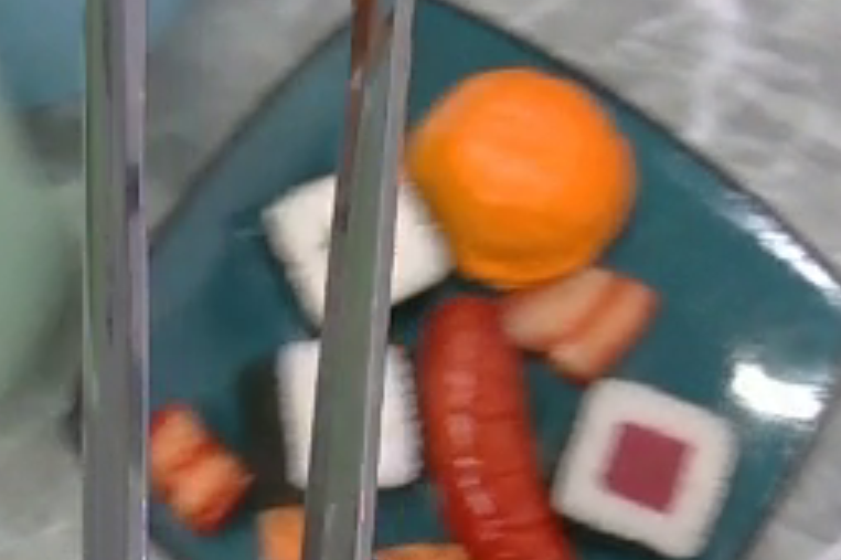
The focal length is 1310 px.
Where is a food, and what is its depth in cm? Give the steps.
Position in the image: (521, 167)
Edges: (474, 76), (575, 266)
Size in the image = sqrt((575 - 474)**2 + (266 - 76)**2) = 215 px
True size ~ 6.0 cm
Depth = focal length * true size / size in the image = 1310 * 6.0 / 215 = 36.6 cm
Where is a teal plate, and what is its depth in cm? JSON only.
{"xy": [749, 342], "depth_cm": 37.3}
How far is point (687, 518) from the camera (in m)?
0.35
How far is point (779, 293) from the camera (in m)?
0.37
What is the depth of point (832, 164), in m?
0.40
